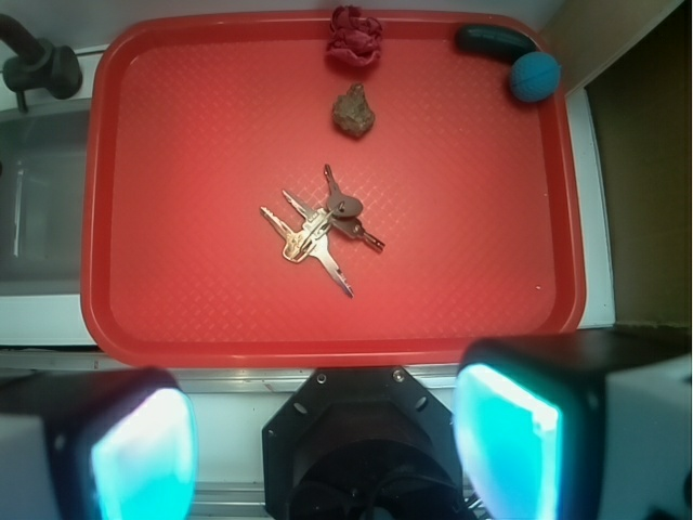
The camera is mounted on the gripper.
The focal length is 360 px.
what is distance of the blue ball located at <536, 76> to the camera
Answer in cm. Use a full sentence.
The camera sees the blue ball located at <536, 76> at a depth of 28.0 centimetres.
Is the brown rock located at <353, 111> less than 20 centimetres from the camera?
No
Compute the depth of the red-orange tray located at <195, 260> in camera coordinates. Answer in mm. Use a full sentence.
Relative to the camera, the red-orange tray located at <195, 260> sits at a depth of 297 millimetres.
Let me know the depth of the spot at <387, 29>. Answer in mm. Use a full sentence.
From the viewpoint of this photo, the spot at <387, 29> is 314 millimetres away.
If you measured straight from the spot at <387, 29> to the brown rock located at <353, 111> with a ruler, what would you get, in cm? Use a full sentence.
The distance separating the spot at <387, 29> and the brown rock located at <353, 111> is roughly 10.1 centimetres.
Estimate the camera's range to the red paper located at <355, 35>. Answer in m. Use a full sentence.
The red paper located at <355, 35> appears at a camera distance of 0.283 metres.
